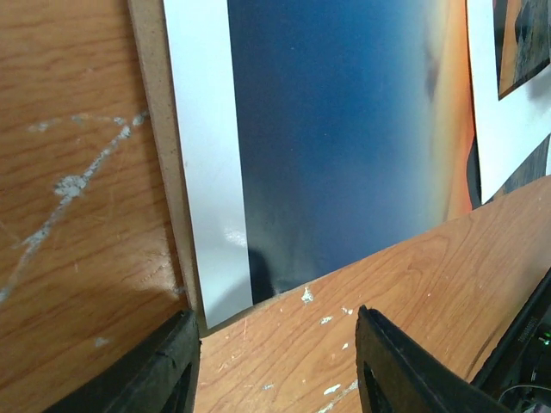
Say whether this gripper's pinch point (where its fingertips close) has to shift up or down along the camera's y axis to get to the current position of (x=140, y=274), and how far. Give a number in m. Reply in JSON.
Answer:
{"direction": "up", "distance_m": 0.018}

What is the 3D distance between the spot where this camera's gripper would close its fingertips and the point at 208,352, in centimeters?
2.4

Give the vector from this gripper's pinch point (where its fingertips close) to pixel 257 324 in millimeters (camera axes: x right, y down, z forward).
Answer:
(-6, 4, 18)

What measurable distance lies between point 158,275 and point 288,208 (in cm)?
4.5

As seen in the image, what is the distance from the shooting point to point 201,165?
8.8 cm

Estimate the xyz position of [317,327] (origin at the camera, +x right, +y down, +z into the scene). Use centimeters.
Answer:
(1.7, 4.7, 13.1)

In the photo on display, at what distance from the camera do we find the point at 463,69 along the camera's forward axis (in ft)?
0.516

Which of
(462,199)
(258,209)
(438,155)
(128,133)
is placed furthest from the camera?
(462,199)

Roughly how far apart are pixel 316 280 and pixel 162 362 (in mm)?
70

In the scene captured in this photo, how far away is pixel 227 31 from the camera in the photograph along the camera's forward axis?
87 millimetres

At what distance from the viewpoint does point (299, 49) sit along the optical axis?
0.102 m

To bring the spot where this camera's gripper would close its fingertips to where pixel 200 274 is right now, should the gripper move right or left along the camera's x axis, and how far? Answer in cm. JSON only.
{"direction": "left", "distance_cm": 2.2}

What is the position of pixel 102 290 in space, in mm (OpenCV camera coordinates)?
(-41, 20, 81)

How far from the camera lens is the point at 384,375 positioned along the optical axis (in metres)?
0.074

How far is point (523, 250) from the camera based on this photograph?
0.270 metres

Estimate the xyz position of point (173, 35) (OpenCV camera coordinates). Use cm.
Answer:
(-2.4, -4.1, 7.9)

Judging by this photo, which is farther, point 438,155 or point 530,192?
point 530,192

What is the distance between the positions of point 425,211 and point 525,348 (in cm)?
21.7

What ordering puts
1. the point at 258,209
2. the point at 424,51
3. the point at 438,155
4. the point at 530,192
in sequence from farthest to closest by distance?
the point at 530,192, the point at 438,155, the point at 424,51, the point at 258,209

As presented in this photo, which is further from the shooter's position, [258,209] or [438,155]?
[438,155]

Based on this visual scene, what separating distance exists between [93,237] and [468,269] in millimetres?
215

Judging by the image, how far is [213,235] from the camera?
94mm

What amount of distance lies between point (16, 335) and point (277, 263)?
2.72 inches

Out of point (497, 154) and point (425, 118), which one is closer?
point (425, 118)

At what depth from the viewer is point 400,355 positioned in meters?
0.065

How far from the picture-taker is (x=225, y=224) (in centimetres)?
9.6
